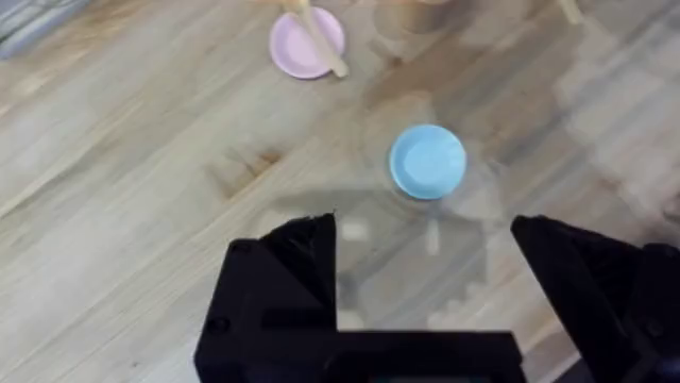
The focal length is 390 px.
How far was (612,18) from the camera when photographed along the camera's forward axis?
0.426m

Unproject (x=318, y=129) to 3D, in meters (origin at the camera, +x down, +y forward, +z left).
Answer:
(-0.071, 0.418, 0.020)

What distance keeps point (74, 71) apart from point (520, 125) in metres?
0.490

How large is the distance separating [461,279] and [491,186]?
10.3 centimetres

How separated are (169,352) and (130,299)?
0.226 feet

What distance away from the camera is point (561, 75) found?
422 millimetres

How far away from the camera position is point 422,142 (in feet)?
1.351

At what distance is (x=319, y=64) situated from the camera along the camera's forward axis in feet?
1.370

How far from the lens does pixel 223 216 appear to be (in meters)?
0.411

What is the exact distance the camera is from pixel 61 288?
40.4cm

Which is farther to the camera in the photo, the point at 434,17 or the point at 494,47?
the point at 494,47

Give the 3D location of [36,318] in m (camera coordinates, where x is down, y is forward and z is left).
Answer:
(0.128, 0.402, 0.312)

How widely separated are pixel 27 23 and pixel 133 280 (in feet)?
0.980

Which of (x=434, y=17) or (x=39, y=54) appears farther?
(x=39, y=54)

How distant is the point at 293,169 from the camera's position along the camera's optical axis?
415mm

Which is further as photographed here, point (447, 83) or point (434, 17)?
point (447, 83)

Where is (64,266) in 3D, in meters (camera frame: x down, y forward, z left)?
(0.075, 0.406, 0.287)

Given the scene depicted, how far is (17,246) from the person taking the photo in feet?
1.340

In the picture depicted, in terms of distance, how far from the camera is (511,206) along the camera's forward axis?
16.19 inches

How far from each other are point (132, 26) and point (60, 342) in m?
0.345

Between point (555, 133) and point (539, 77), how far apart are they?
0.064 m
